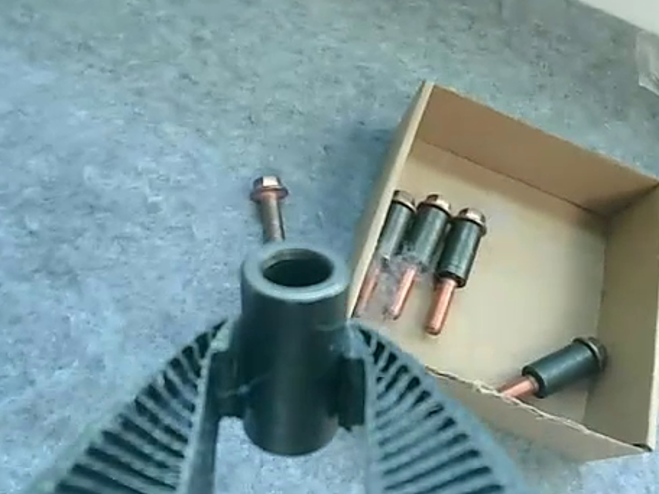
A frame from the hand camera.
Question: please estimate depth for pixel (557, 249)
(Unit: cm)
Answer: The depth is 39 centimeters.

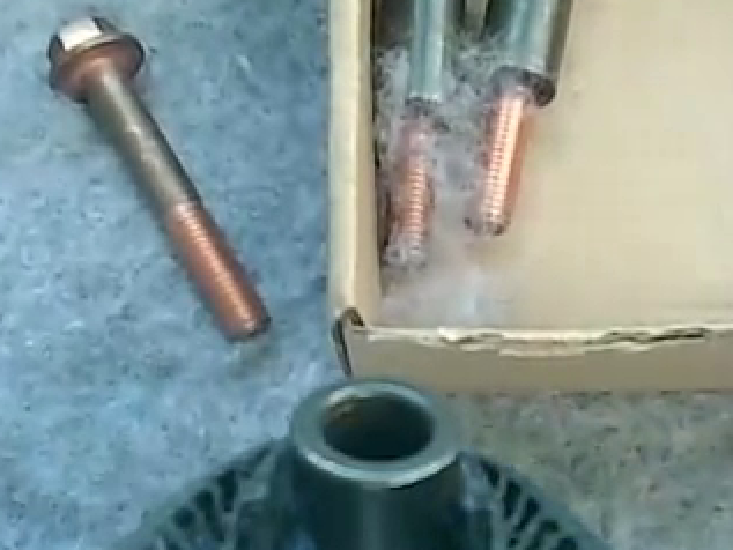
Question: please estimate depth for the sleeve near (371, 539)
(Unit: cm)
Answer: The depth is 11 centimeters.

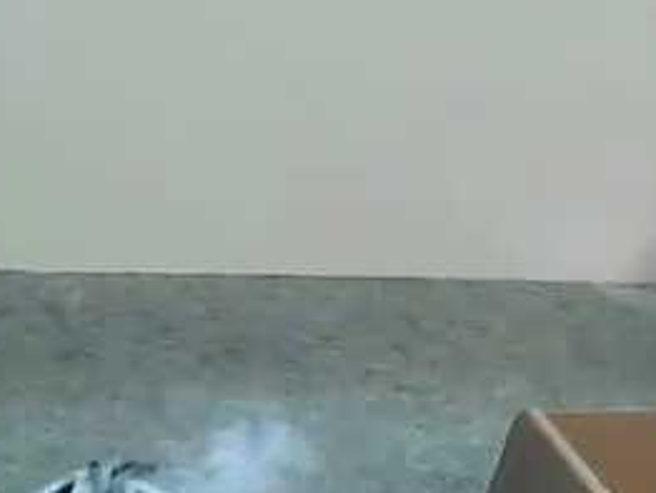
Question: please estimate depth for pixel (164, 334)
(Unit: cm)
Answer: The depth is 47 centimeters.

